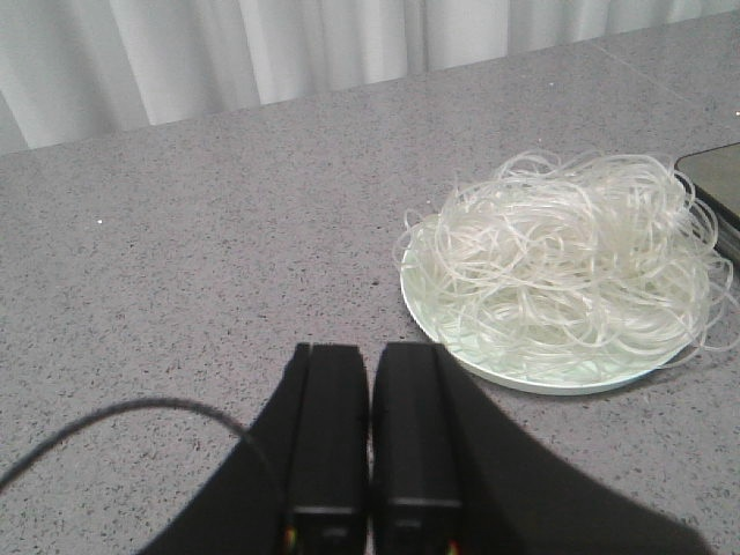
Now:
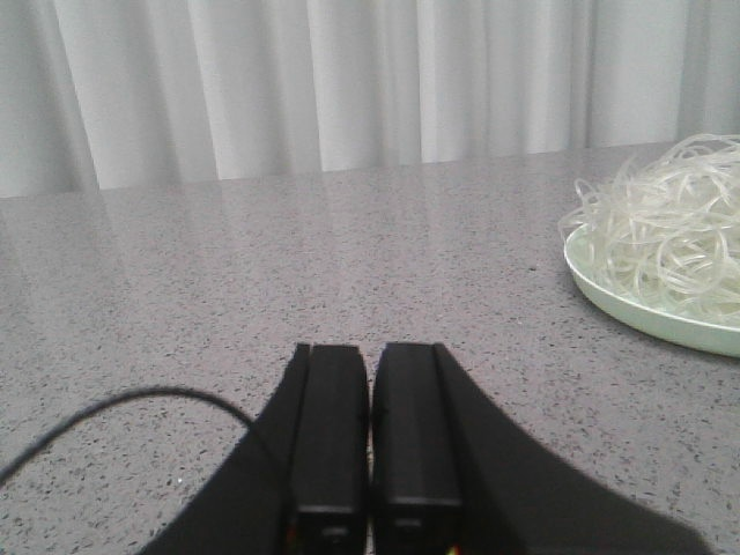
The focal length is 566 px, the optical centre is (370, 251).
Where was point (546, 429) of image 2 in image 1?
hidden
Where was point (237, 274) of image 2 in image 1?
[80, 324]
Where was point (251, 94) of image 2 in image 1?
[44, 45]
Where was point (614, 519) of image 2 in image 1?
on the gripper
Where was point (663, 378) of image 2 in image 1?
hidden
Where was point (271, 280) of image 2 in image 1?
[118, 329]
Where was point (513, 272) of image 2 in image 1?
[358, 289]
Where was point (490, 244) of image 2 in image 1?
[336, 246]
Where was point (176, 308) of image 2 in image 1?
[21, 388]
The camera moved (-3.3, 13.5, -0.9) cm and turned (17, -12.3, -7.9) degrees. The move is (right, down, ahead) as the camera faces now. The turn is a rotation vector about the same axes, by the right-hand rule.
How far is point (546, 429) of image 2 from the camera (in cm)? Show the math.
Match in image 1: hidden, so can't triangulate
Depth by eye ~ 23.6 cm
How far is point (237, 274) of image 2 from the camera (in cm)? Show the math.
Match in image 1: (80, 324)
Lens distortion: small
Without the rotation = (80, 324) rotated by (-17, 12.3, 7.9) degrees = (187, 459)
Disparity in y = 459 - 274 = 185 px
Pixels from centre = 459 - 251 = 208 px
Depth = (focal length * move down - pixels from centre * move ahead) / disparity = (566 * 13.5 - 208 * (-0.9)) / 185 = (7641 - (-187.2)) / 185 = 7828.2 / 185 = 42.3 cm
